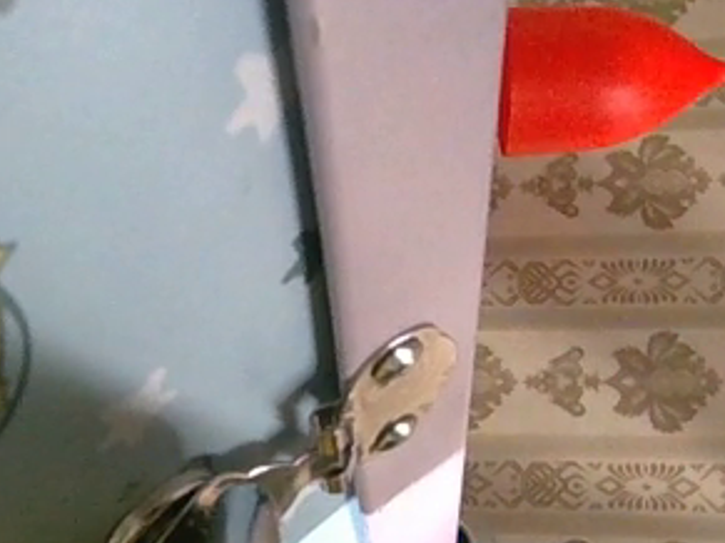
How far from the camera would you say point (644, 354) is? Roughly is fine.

Roughly 27 inches.

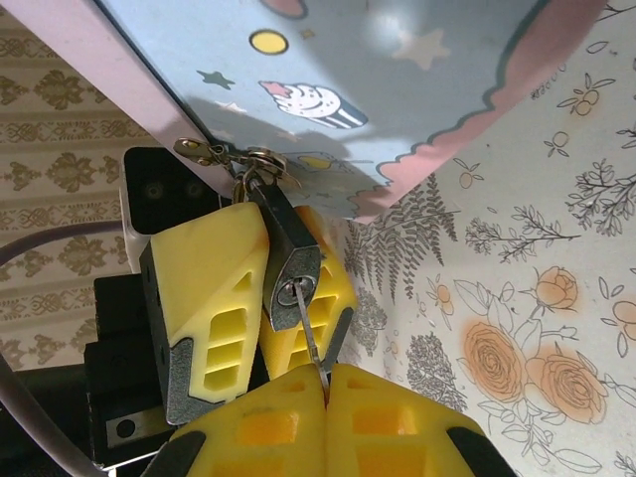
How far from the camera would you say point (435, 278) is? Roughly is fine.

Roughly 9 inches.

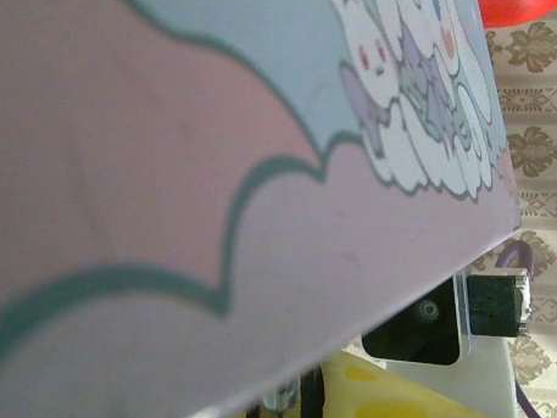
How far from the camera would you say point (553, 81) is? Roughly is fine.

Roughly 25 inches.

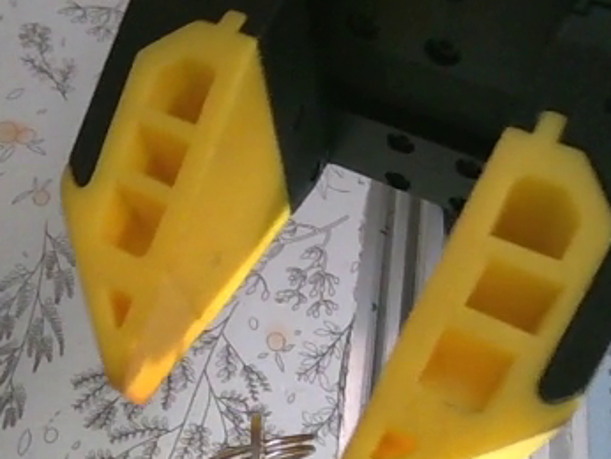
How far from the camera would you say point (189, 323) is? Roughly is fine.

Roughly 5 inches.

